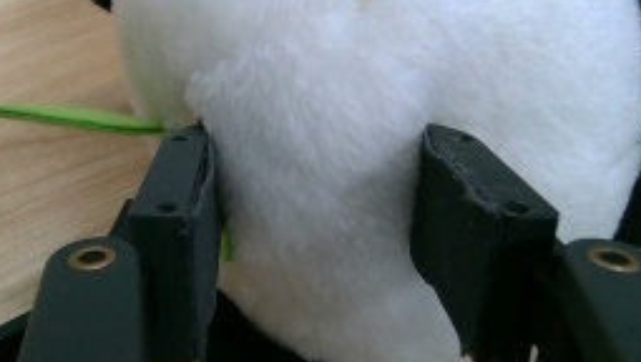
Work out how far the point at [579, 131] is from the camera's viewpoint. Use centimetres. The z-distance from the camera to the point at [579, 131] is 10.8 centimetres.
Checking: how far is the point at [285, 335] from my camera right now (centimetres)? Seen from the camera, the point at [285, 335] lies at a depth of 12.7 centimetres.
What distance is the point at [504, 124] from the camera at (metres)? The camera sees the point at [504, 124] at a depth of 0.100 metres.
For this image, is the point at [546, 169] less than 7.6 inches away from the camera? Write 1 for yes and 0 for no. 1
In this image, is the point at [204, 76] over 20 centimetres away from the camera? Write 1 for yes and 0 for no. 0
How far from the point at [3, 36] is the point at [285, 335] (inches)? Taking depth into account, the point at [285, 335] and the point at [3, 36] are 5.4 inches apart.
